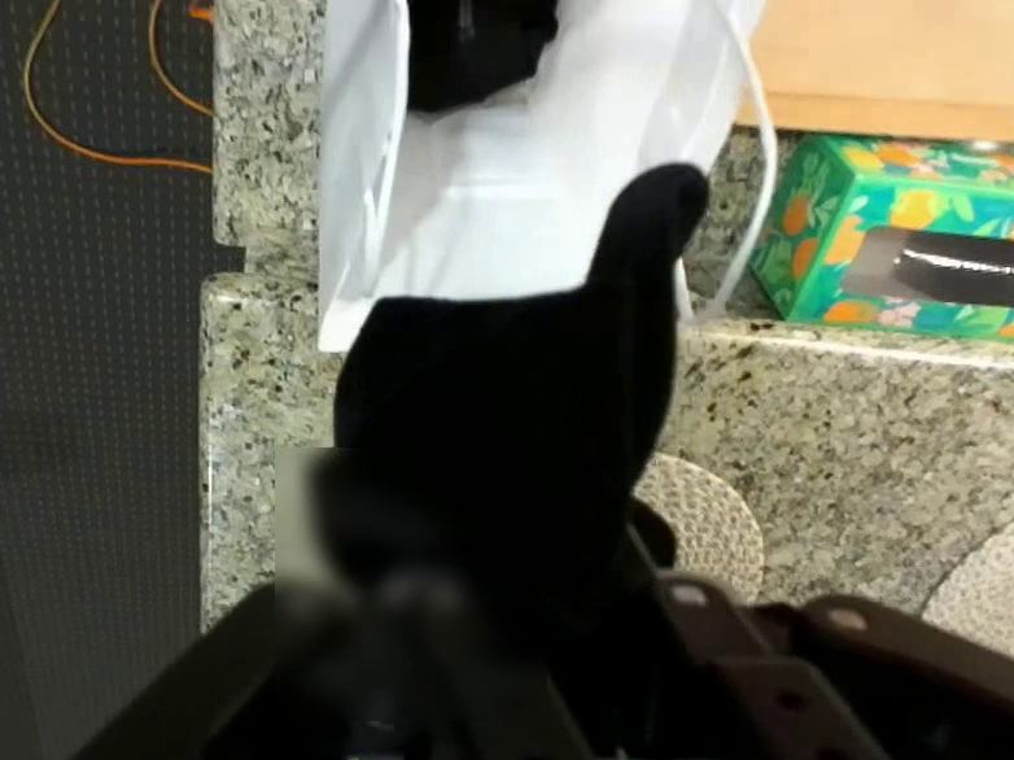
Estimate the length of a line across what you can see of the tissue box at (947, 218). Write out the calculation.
Real size ≈ 13.9 cm
Edge pixels: (936, 335), (955, 144)
Size in pixels = √((955 − 936)² + (335 − 144)²) = 192 px
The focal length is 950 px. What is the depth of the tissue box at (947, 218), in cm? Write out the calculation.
Distance from the camera = focal length × real size / size in pixels = 950 × 13.9 / 192 = 68.8 cm
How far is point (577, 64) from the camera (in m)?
0.553
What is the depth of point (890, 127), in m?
0.689
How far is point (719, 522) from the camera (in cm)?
83.4
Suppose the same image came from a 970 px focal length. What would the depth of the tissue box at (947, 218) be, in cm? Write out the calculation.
Distance from the camera = focal length × real size / size in pixels = 970 × 13.9 / 192 = 70.2 cm
